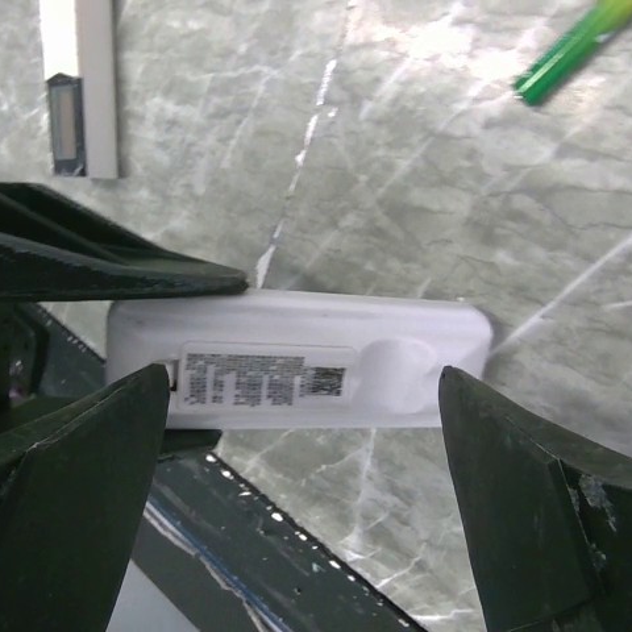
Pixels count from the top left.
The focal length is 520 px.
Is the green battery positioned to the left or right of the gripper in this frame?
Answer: Right.
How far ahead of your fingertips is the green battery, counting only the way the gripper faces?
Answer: About 9.1 cm.
